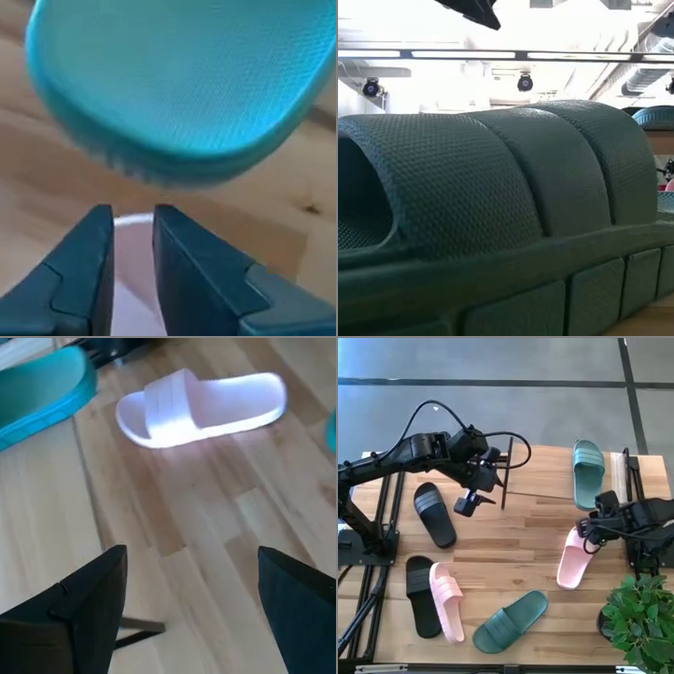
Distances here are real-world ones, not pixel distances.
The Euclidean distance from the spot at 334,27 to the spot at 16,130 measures 21.9 centimeters.
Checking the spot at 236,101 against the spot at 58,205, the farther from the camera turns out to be the spot at 58,205.
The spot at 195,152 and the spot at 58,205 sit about 18.5 centimeters from each other.
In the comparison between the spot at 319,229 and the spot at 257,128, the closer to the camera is the spot at 257,128.
